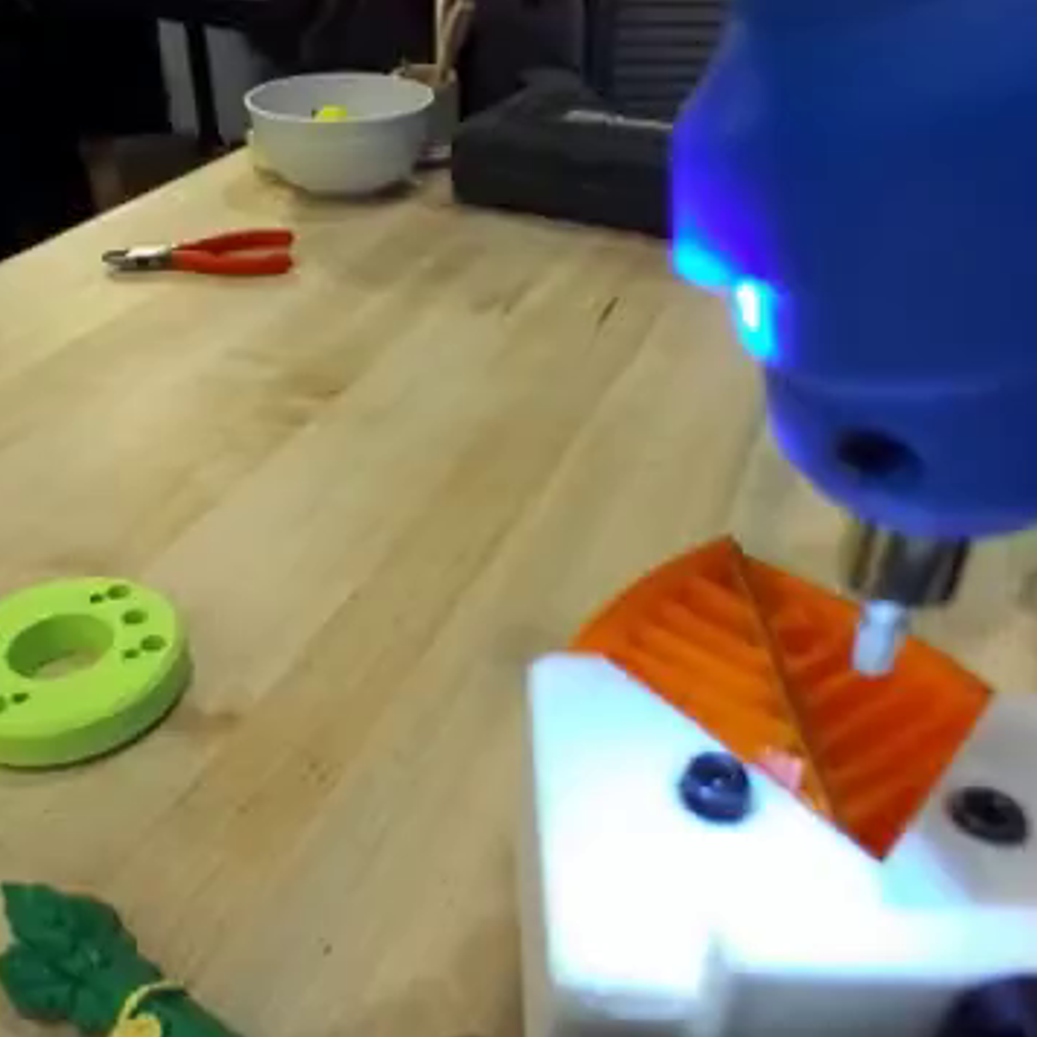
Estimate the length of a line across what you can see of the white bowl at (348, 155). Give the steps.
Real size: about 13.8 cm
Opposite edges: (251, 133), (426, 133)
Size in the image = 426 - 251 = 175 px
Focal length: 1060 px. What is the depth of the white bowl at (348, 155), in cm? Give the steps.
Distance = focal length * real size / size in the image = 1060 * 13.8 / 175 = 83.6 cm
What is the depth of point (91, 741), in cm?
37.1
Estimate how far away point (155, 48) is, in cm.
257.9
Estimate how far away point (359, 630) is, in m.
0.43
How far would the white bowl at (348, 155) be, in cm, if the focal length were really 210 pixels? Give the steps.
Distance = focal length * real size / size in the image = 210 * 13.8 / 175 = 16.6 cm
